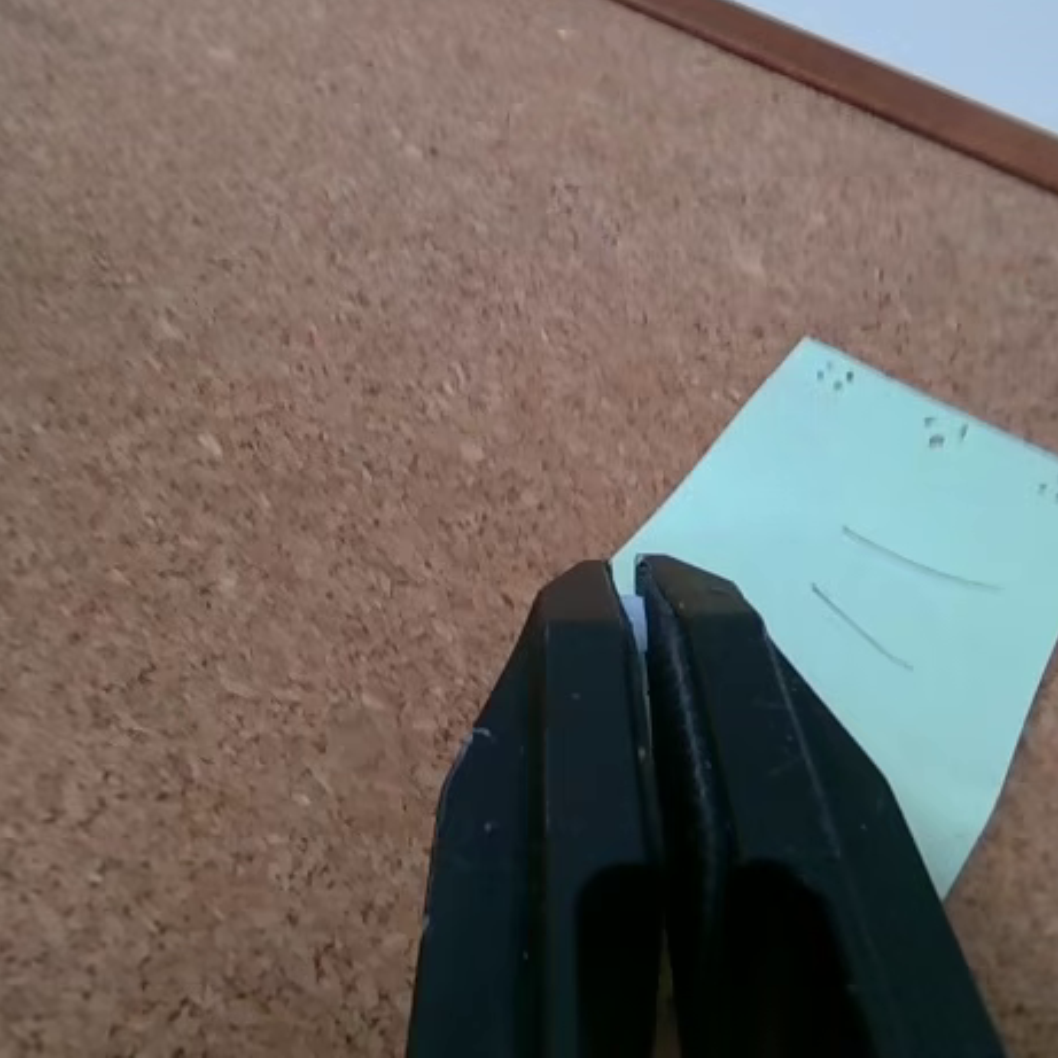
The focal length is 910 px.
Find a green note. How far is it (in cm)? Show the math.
Location: (912, 604)
Endpoints: (726, 430), (1033, 696)
Apparent size = √((1033 − 726)² + (696 − 430)²) = 406 px
Actual size ≈ 5.3 cm
Distance = focal length × actual size ÷ apparent size = 910 × 5.3 ÷ 406 = 11.9 cm
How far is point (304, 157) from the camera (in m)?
0.167
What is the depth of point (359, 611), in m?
0.111
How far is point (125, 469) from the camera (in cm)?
12.1
